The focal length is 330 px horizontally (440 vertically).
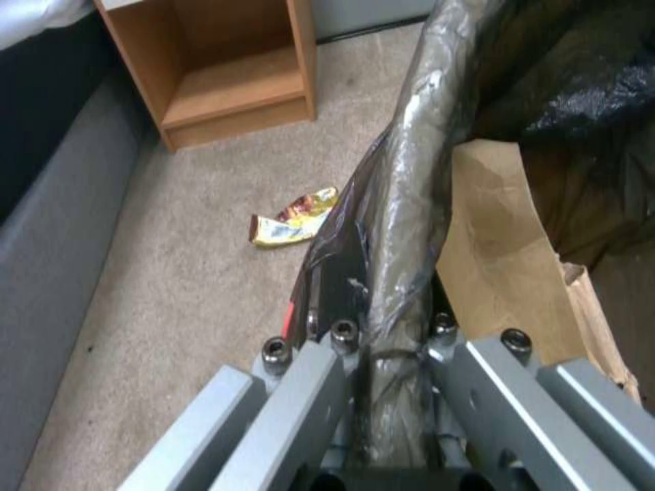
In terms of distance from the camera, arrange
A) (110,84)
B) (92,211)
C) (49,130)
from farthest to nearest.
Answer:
(110,84) > (92,211) > (49,130)

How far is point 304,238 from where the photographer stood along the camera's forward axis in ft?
2.066

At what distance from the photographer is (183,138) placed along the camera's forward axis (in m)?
0.866

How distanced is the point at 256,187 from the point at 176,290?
0.771 feet

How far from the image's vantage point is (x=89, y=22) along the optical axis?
70.3 cm

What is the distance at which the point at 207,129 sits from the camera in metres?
0.854

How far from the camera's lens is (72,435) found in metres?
0.531

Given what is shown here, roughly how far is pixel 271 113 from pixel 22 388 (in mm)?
618

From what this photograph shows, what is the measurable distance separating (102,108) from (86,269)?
0.925 feet

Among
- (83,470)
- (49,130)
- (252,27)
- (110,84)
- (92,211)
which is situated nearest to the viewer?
(83,470)

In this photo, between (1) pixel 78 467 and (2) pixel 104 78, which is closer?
(1) pixel 78 467

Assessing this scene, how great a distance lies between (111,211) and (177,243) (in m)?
0.187

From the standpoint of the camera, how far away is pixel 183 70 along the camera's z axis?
95.1cm

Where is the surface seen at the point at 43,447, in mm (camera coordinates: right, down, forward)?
(-450, 232, 531)

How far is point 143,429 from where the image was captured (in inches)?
20.25

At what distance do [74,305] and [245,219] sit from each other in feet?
1.104

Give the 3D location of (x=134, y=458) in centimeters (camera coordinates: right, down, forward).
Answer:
(-28.4, 22.9, 49.6)

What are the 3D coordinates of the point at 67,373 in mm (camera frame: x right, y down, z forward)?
(-460, 161, 592)

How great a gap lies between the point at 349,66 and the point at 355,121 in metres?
0.198

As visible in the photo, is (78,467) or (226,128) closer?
(78,467)

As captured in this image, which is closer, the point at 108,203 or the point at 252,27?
the point at 108,203

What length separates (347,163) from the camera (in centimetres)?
72.4

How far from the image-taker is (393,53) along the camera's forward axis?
916 millimetres
